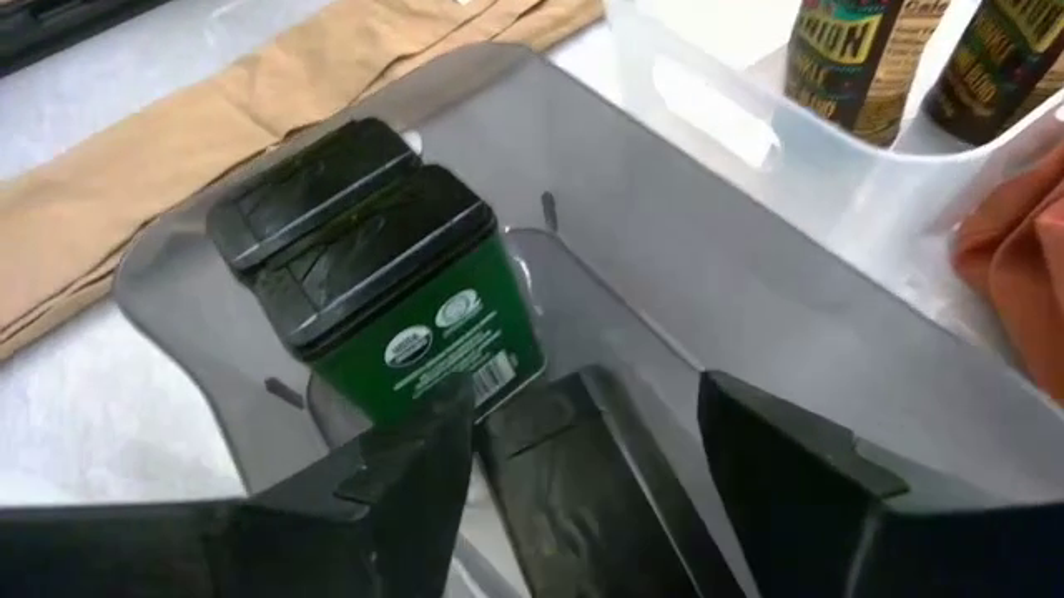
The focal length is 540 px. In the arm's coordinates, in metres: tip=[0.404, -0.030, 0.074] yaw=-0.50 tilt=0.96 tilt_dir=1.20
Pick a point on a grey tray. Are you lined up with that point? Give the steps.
Grey tray: pixel (798, 283)
Going straight down, the gripper lands at: (600, 418)
Error right in the image ≈ 0.074 m
Error up in the image ≈ 0.075 m
Image right, in the arm's axes = (cos(yaw), sin(yaw)) = (cos(-0.50), sin(-0.50)) = (0.878, -0.479)
Image up, in the arm's axes = (-sin(yaw), cos(yaw)) = (0.479, 0.878)
Move = error right · image right + error up · image up = 0.074 · (0.878, -0.479) + 0.075 · (0.479, 0.878) = (0.101, 0.030) m
New position = tip + move = (0.404, -0.030) + (0.101, 0.030) = (0.505, 0.000) m
Distance to move = √(0.101² + 0.030²) = 0.105 m
Lined up (within 0.02 m)? 0.105 ≥ 0.02, so no
